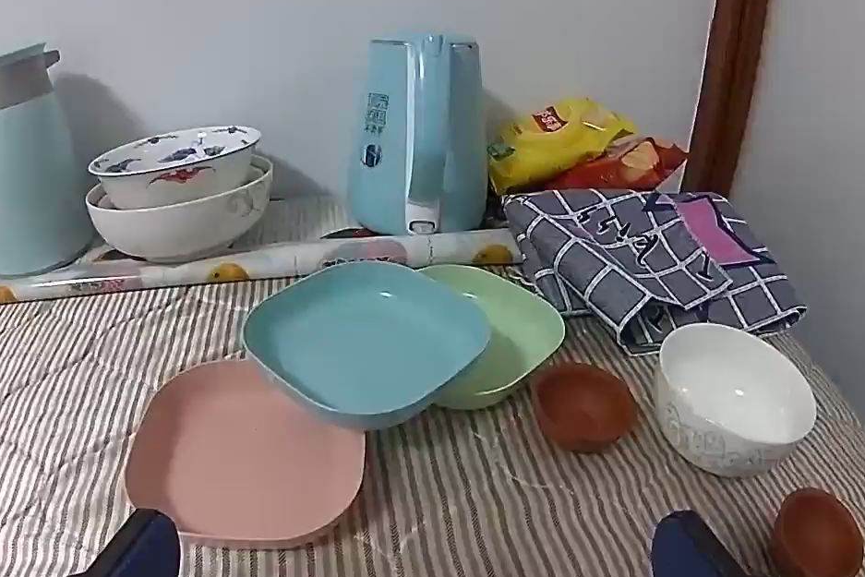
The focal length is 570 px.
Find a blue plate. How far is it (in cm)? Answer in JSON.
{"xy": [362, 342], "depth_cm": 38.7}
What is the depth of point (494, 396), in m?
0.376
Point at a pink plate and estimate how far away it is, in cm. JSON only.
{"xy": [244, 467], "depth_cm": 33.9}
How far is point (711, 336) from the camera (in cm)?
38.6
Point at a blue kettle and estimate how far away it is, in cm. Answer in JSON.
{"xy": [418, 167], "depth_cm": 46.9}
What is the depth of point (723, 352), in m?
0.386
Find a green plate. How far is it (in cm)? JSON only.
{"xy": [526, 325], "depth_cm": 45.1}
